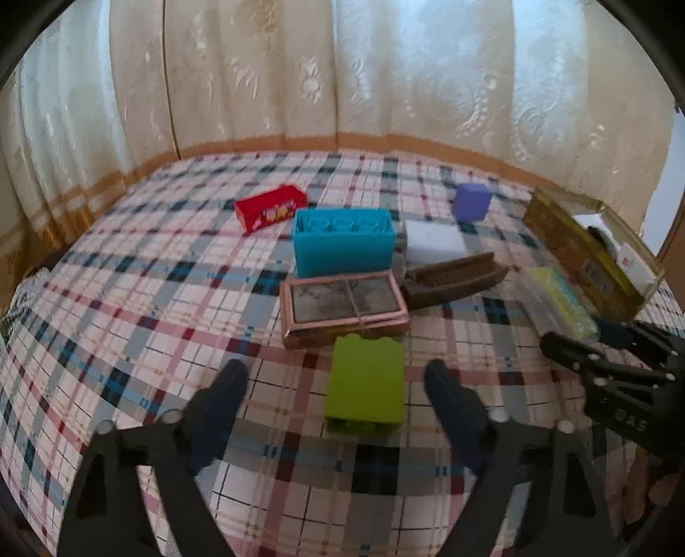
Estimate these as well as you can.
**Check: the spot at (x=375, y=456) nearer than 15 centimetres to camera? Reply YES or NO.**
YES

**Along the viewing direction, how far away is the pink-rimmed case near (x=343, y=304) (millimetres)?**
149 millimetres

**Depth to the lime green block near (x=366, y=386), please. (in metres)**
0.102 metres

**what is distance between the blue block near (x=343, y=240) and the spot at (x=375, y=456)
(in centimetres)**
12.2 centimetres

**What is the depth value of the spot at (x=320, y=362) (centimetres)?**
14.2 centimetres

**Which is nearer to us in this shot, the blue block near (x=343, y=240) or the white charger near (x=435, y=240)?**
the blue block

